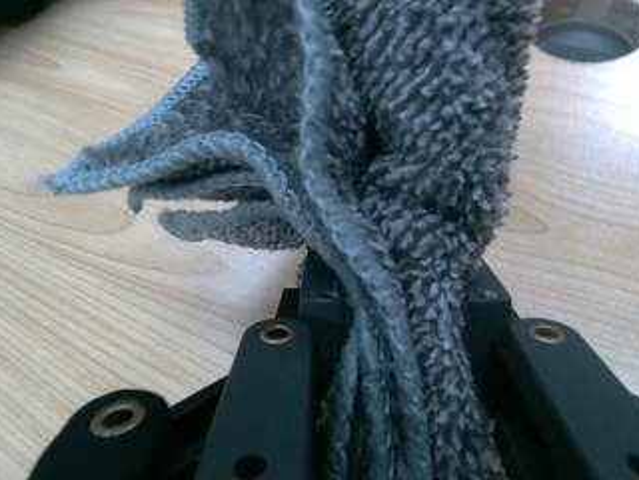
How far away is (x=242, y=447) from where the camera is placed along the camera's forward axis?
49mm

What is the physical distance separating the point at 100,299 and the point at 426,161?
14.0 centimetres

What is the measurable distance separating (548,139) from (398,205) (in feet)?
0.364

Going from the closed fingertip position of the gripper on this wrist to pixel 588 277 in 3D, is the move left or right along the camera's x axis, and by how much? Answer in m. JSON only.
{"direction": "right", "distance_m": 0.066}

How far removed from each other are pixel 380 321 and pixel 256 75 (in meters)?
0.053

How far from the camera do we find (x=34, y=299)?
0.568 ft

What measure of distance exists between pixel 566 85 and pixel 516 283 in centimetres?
9.0

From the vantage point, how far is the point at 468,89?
0.069 m

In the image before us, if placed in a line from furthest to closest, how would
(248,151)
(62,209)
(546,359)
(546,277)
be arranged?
(62,209), (546,277), (248,151), (546,359)

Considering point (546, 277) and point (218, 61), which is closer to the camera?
point (218, 61)

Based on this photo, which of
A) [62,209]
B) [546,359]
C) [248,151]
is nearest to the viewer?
[546,359]

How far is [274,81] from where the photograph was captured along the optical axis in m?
0.085

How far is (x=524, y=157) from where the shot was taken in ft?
0.504

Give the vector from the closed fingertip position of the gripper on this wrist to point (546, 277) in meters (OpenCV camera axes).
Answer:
(0.054, 0.005, 0.019)

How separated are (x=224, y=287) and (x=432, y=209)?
0.099m

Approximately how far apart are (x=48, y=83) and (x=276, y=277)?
188mm

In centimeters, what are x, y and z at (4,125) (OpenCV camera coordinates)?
(-16.1, -5.9, 23.4)

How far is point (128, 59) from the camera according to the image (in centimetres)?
23.9

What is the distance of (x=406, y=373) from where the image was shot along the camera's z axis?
0.069m

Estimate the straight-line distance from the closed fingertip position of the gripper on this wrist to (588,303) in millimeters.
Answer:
66

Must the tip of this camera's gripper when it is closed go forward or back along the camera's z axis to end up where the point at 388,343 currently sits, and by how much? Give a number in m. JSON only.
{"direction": "back", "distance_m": 0.039}

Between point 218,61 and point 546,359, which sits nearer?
point 546,359

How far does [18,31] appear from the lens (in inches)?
11.07

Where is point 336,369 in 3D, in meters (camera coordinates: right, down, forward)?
(0.003, 0.022, 0.076)

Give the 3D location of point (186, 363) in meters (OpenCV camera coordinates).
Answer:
(-0.043, 0.040, 0.145)

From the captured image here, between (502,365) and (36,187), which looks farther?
(36,187)

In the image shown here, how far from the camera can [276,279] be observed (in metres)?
0.153
